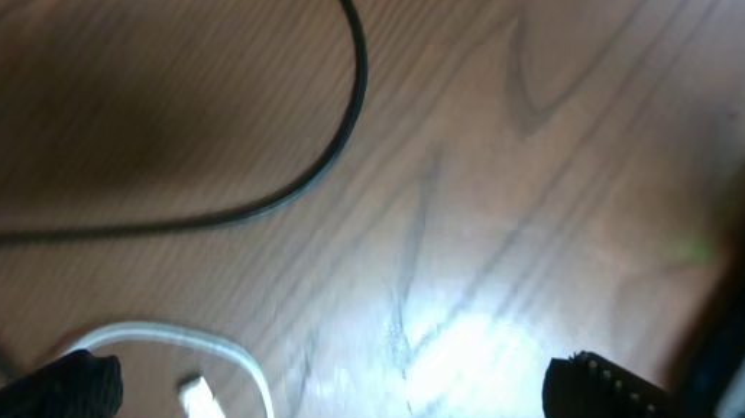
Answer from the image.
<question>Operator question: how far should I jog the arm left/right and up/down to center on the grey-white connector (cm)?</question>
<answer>left by 6.4 and down by 9.9</answer>
